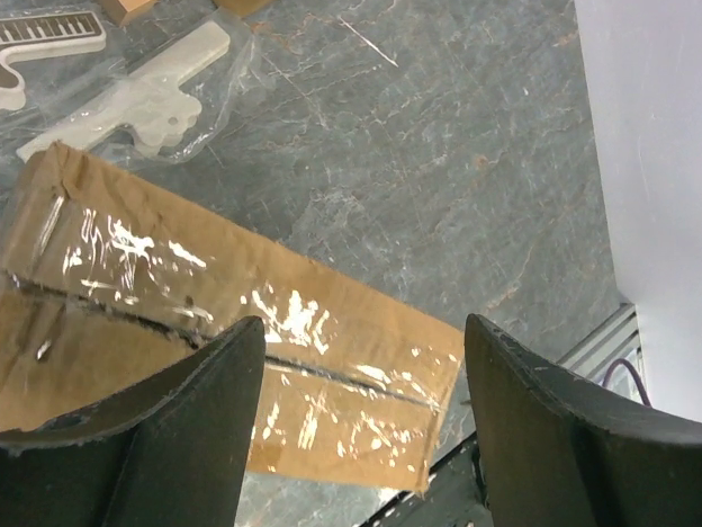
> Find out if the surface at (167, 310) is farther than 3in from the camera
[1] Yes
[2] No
1
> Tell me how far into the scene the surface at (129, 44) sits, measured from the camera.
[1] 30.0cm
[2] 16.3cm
1
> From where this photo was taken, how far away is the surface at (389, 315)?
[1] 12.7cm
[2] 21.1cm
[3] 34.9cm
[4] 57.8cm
2
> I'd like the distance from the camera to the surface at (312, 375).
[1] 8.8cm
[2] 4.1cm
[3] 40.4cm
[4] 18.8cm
4
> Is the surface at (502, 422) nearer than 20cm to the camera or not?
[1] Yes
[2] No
1
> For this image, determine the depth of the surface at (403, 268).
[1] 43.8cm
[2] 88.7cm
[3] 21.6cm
1
